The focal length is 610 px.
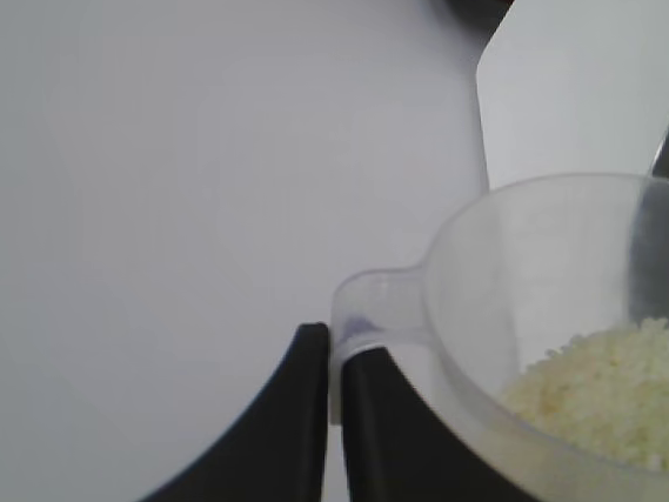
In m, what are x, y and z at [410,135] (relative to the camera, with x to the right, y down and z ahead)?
(0.089, -0.134, 0.702)

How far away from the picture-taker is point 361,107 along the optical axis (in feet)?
2.299

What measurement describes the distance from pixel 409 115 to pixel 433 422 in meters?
0.666

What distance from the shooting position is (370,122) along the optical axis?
0.692 metres

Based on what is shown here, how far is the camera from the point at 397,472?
73mm

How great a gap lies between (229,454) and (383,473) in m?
0.019

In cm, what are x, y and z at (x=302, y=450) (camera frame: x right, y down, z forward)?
(-0.4, 2.5, 7.7)

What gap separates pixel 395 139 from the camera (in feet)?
2.267

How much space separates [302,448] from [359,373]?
0.074 ft

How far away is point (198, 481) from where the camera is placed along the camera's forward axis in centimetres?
7.0

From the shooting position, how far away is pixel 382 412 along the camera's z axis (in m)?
0.088

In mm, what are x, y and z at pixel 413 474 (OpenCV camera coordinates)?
(9, 26, 72)

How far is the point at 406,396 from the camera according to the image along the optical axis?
0.093 meters

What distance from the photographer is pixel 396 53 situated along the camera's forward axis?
778mm

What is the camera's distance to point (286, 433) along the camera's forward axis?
8.2 centimetres
